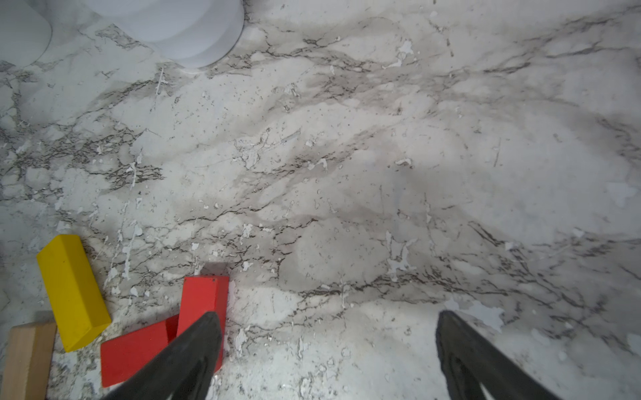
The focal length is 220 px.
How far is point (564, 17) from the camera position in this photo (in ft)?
0.539

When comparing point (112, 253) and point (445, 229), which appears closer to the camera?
point (445, 229)

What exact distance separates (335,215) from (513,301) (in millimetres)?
122

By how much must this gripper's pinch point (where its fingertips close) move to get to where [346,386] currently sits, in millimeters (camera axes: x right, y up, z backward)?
(15, -64, -51)

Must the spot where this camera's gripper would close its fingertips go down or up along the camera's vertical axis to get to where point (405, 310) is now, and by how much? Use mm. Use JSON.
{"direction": "down", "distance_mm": 18}

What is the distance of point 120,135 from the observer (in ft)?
0.758

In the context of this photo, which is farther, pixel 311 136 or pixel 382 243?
pixel 311 136

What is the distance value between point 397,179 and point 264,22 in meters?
0.195

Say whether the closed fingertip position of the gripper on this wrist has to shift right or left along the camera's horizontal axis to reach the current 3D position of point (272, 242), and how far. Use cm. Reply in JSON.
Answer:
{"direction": "left", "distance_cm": 3.9}

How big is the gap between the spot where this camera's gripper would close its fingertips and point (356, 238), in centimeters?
7.6

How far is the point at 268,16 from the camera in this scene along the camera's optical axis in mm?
222

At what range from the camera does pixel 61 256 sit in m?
0.194

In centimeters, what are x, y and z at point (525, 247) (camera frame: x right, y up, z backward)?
(12.9, -2.9, -14.2)

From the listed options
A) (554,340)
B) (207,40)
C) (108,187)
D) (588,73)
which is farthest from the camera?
(108,187)

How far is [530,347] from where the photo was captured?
131 mm

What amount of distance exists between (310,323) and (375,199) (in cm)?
9.5

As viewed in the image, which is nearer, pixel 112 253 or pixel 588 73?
pixel 588 73

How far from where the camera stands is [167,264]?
0.625 ft

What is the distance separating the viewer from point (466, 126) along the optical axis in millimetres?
163

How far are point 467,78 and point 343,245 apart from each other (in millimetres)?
151

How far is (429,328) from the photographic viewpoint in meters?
0.143

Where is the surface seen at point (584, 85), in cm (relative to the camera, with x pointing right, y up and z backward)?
(17.9, 7.2, -15.3)

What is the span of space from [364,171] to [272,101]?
103mm

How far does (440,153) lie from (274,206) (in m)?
0.130

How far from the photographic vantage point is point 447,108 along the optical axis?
0.553ft

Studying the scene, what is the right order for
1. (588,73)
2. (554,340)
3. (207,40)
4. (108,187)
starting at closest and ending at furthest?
(554,340) < (588,73) < (207,40) < (108,187)

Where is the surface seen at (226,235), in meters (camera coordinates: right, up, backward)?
(-0.079, -0.029, -0.185)
